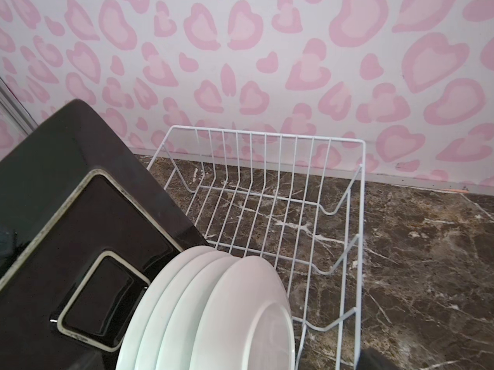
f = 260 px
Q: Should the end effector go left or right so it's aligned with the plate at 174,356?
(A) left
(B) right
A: A
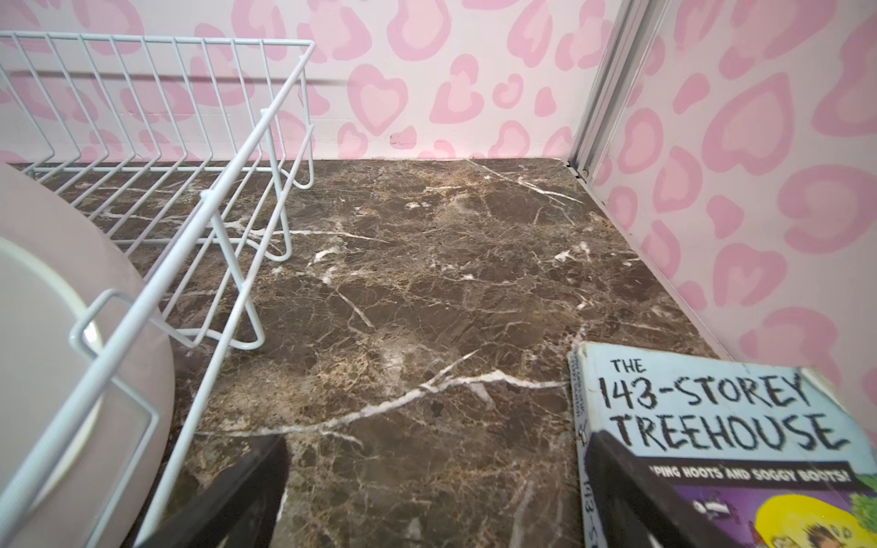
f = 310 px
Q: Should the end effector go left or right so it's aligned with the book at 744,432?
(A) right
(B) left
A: A
